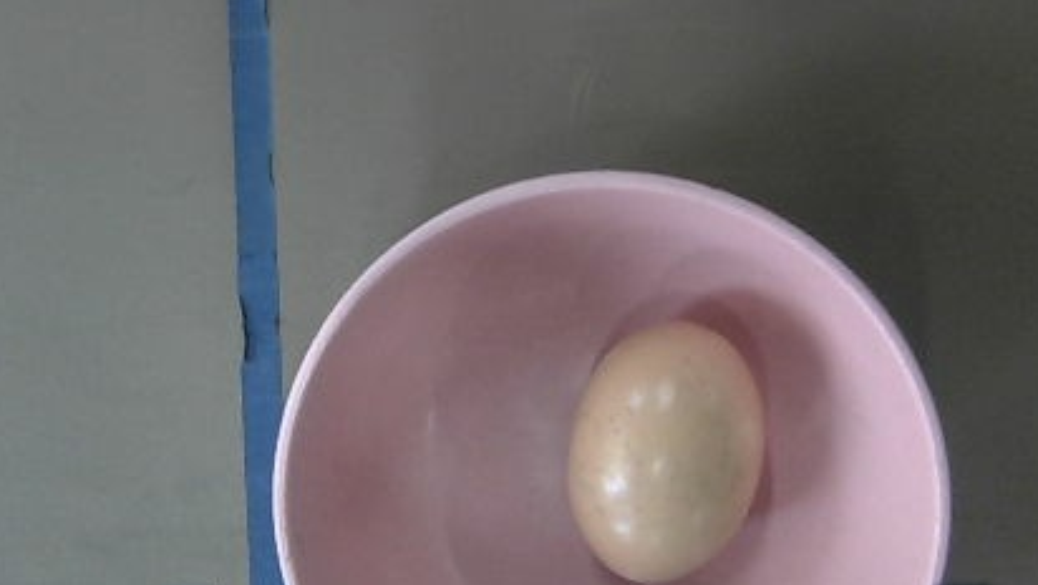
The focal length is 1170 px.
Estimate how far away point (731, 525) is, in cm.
25.3
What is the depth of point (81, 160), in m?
0.293
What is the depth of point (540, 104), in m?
0.283
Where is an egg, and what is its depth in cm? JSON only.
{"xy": [666, 440], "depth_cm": 25.2}
